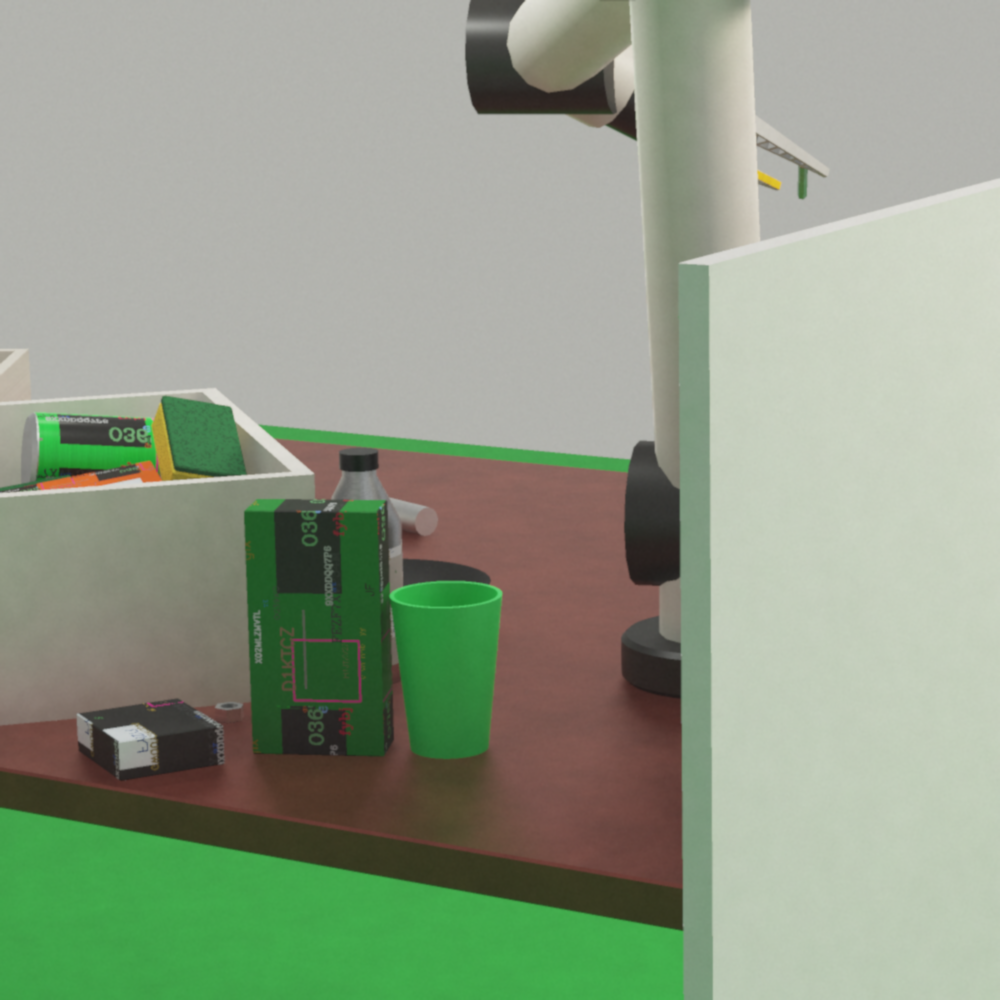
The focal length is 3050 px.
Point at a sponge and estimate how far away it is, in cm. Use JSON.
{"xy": [196, 440], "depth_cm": 239.9}
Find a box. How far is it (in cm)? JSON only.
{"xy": [150, 739], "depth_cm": 209.5}
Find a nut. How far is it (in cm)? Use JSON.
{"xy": [229, 712], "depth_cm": 222.5}
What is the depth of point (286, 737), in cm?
214.2
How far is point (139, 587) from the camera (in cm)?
224.1
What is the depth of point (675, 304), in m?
2.19
